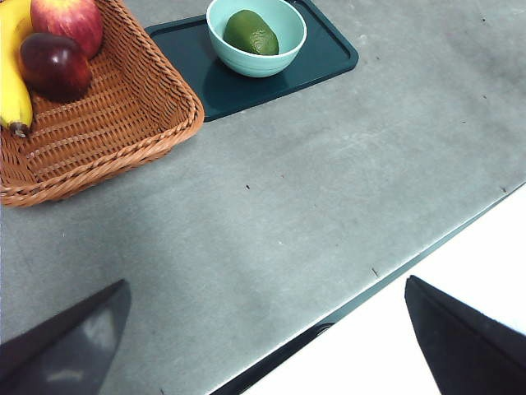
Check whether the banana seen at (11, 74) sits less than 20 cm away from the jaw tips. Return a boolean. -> False
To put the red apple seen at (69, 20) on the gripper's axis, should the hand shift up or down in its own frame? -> Move the gripper up.
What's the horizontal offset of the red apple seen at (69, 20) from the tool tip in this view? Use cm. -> Maybe 20.3 cm to the left.
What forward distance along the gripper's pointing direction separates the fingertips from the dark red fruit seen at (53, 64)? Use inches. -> 10.7 in more.
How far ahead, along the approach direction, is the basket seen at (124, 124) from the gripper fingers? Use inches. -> 11.7 in or so.
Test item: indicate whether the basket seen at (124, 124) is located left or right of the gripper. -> I'd say left.
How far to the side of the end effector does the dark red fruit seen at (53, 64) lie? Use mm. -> Close to 205 mm to the left.
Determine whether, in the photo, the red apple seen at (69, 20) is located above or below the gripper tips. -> In the photo, the red apple seen at (69, 20) is above the gripper tips.
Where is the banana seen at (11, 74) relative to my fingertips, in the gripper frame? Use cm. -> You'd move 24.9 cm to the left, 5.6 cm up and 27.2 cm forward.
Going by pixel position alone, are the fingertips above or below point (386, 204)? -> In the image, the fingertips are below point (386, 204).
